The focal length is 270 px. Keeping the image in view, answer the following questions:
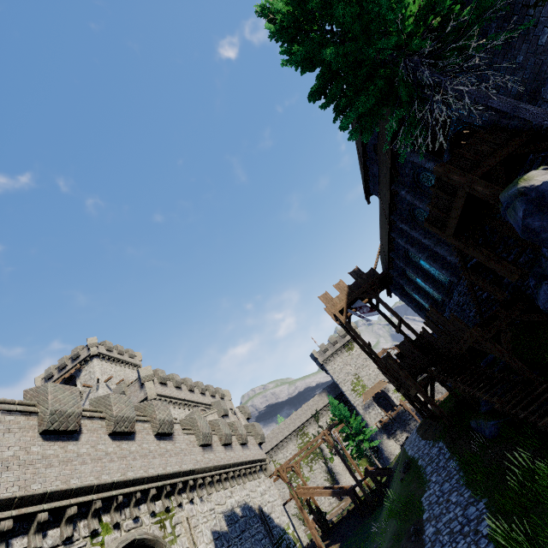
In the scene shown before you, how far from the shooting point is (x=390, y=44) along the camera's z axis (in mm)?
6965

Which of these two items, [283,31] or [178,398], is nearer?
[283,31]

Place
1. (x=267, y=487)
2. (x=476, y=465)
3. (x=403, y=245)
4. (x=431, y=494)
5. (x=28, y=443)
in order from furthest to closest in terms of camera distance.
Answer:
1. (x=267, y=487)
2. (x=403, y=245)
3. (x=431, y=494)
4. (x=476, y=465)
5. (x=28, y=443)

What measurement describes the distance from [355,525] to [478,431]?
20.7 meters

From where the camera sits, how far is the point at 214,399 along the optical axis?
42.8 metres

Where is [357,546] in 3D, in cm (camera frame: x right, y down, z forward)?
(602, 1967, 1977)

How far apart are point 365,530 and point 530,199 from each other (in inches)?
1090

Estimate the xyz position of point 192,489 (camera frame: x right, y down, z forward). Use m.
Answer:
(-4.53, 11.92, 15.17)

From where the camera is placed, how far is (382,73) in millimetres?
8852

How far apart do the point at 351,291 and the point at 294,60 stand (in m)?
20.7

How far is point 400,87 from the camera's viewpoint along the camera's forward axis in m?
8.58

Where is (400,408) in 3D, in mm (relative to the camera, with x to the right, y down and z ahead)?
(22788, 24333, 49438)

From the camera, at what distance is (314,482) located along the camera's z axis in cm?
5053

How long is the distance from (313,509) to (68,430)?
3070 centimetres

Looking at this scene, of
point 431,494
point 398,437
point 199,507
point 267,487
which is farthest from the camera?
point 398,437

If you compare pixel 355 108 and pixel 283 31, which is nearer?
pixel 355 108

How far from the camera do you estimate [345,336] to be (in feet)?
190

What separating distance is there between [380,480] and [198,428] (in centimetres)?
2092

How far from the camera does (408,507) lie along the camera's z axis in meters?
13.8

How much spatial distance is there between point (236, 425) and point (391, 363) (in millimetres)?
13706

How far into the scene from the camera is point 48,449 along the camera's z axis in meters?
9.66

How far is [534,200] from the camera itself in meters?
5.73

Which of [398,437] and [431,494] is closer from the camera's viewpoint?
[431,494]
